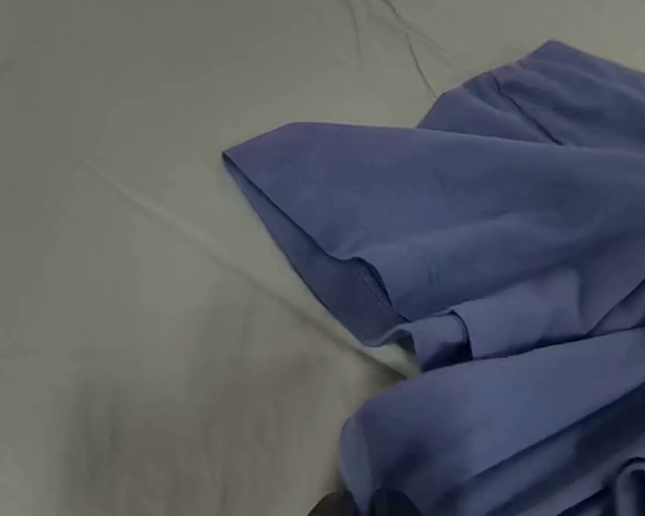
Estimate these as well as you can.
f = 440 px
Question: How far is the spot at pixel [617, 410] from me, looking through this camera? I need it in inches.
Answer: 4.7

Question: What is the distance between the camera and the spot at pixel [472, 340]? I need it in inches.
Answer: 5.1

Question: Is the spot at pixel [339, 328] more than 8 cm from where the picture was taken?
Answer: Yes.

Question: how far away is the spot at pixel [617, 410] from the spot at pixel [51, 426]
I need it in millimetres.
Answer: 187

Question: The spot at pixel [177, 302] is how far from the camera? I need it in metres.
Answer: 0.141

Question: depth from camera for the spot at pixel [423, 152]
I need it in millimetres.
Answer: 175

